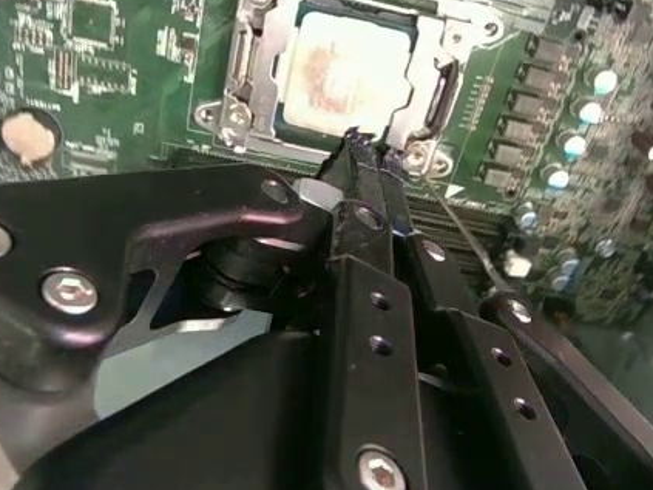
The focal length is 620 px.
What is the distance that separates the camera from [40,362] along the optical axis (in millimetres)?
65

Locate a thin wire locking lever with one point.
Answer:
(453, 217)

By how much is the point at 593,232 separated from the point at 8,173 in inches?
9.67

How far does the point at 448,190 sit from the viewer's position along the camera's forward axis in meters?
0.250

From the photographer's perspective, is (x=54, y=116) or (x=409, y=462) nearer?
(x=409, y=462)

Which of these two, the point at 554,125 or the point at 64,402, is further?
the point at 554,125

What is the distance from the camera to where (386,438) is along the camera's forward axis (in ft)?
0.223

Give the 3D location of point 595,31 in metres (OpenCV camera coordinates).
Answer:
(0.096, -0.076, 0.214)

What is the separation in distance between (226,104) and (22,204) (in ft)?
0.510

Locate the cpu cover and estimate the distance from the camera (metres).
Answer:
(258, 44), 0.211 metres

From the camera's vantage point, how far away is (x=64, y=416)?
67 millimetres

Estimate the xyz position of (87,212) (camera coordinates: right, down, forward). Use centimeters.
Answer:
(-3.2, -0.4, 8.1)

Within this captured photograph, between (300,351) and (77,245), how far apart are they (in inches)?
1.26

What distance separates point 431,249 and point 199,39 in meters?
0.135

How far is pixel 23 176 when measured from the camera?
248mm

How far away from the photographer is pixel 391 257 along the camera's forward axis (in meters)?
0.113

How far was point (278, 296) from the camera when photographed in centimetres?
11.4

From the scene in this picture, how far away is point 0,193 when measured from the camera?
7.6cm

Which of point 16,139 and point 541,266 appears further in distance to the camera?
point 541,266
